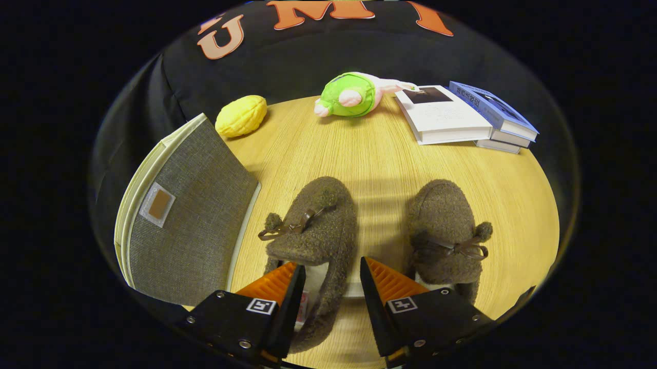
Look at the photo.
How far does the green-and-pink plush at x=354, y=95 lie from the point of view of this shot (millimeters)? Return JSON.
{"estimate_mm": 255}
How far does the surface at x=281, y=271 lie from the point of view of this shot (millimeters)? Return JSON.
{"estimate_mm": 113}
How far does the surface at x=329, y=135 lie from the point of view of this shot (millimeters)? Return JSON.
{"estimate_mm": 337}
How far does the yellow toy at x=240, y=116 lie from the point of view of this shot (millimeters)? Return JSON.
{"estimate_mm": 359}
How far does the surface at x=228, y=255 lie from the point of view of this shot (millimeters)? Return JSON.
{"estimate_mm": 193}
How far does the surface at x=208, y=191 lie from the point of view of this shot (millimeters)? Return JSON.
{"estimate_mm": 168}
